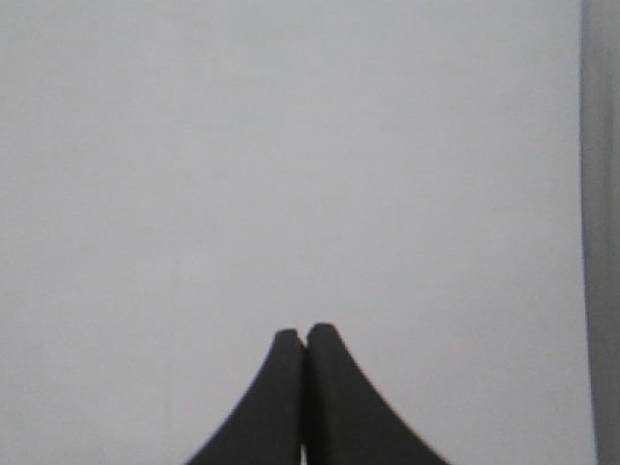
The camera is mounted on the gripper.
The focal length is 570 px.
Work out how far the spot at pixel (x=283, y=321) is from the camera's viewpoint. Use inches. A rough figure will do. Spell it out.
twelve inches
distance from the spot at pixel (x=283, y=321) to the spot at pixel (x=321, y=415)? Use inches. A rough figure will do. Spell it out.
nine inches
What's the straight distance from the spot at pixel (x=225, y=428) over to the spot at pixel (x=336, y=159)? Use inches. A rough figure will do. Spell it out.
nine inches
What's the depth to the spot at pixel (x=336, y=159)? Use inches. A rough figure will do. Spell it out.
twelve inches
